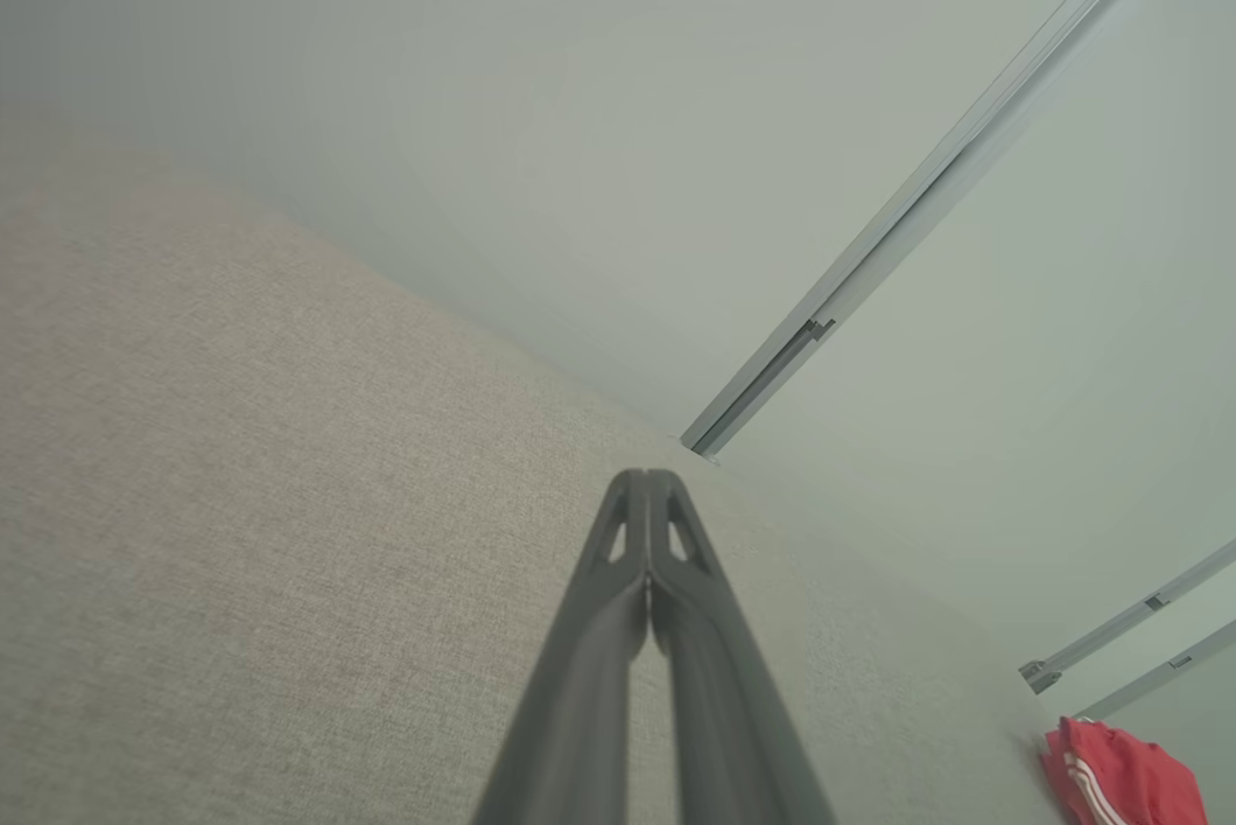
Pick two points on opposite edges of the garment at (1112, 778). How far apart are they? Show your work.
Physical size: about 11.9 cm
Endpoints: (1047, 778), (1194, 778)
Size in pixels = 1194 - 1047 = 147 px
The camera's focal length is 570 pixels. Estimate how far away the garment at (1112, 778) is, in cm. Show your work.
Depth = focal length * physical size / size in pixels = 570 * 11.9 / 147 = 46.1 cm
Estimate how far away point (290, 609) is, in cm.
19.0
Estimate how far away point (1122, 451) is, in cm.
93.7
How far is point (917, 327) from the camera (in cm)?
79.3
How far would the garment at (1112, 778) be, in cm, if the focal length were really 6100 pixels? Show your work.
Depth = focal length * physical size / size in pixels = 6100 * 11.9 / 147 = 493.8 cm
